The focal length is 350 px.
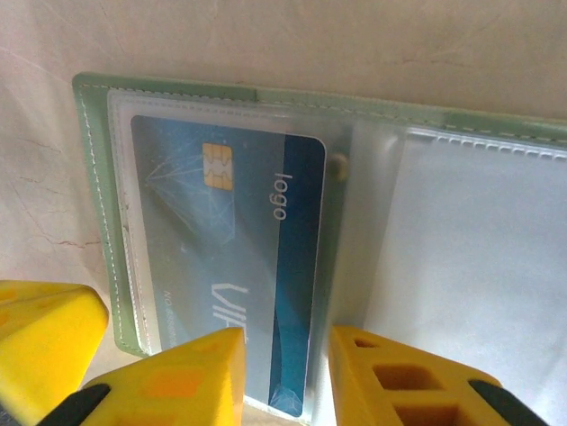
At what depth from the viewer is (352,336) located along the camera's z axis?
0.08 meters

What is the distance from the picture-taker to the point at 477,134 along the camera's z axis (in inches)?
2.51

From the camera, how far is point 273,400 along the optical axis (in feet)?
0.36

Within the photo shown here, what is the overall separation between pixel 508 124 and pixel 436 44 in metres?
0.02

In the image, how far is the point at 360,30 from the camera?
0.07 meters

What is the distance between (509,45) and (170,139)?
7.6cm

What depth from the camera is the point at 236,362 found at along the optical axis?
0.264ft

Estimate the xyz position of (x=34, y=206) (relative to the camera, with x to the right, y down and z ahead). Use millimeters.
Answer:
(-105, -3, 147)

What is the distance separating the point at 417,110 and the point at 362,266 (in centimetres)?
3.5

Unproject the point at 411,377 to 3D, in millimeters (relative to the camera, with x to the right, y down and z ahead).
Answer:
(26, 33, 72)

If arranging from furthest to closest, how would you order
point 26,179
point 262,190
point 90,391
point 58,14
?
point 26,179
point 58,14
point 262,190
point 90,391

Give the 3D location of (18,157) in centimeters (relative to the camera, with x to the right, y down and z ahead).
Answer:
(-10.7, -2.3, 14.0)

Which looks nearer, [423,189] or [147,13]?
[423,189]

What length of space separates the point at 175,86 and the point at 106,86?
0.087 ft

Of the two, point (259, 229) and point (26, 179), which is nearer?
point (259, 229)

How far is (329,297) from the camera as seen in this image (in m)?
0.09

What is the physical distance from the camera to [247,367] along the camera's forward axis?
0.356ft

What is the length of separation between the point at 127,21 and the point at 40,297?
8.8 centimetres

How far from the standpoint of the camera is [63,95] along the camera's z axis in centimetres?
11.8

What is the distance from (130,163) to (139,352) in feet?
0.26

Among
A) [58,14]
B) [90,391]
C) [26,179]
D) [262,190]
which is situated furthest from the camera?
[26,179]

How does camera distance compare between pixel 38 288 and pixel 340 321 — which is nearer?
pixel 340 321

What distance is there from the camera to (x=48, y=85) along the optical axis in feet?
0.39
